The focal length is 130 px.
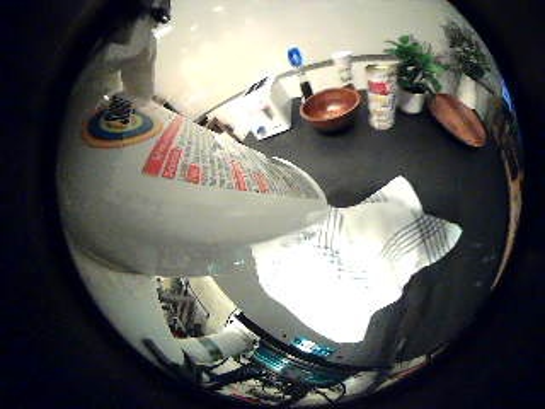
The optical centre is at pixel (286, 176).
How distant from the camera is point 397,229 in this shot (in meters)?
0.159

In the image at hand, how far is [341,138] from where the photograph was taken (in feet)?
1.196

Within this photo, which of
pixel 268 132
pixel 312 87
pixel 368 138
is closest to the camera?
pixel 368 138

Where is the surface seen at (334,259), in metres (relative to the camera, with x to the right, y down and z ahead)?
(0.070, 0.136, 0.170)

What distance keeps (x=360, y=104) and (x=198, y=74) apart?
1165 millimetres

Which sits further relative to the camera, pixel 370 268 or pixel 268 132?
pixel 268 132

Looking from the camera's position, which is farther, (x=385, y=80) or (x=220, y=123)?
(x=220, y=123)

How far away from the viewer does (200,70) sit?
2.193 ft

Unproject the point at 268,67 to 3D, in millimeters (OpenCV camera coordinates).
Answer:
(-123, -598, 585)

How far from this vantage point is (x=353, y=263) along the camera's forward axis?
0.512 feet

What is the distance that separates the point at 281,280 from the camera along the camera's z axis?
19.6 cm

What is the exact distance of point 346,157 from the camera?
12.81 inches

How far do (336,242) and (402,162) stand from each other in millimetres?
251

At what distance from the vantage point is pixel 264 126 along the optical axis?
1.598 feet

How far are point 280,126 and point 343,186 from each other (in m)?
0.332

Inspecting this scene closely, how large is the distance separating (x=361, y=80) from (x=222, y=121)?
49.76 inches

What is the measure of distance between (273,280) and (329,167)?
0.294 meters

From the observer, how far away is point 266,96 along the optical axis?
0.389 meters

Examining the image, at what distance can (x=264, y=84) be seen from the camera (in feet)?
1.431

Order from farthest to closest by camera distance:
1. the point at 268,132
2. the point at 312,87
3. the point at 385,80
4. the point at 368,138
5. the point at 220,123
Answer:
the point at 220,123
the point at 312,87
the point at 268,132
the point at 368,138
the point at 385,80

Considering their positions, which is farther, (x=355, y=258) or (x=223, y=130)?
(x=223, y=130)

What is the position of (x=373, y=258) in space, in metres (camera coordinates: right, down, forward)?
(0.130, 0.132, 0.152)

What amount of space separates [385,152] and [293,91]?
1.934 ft
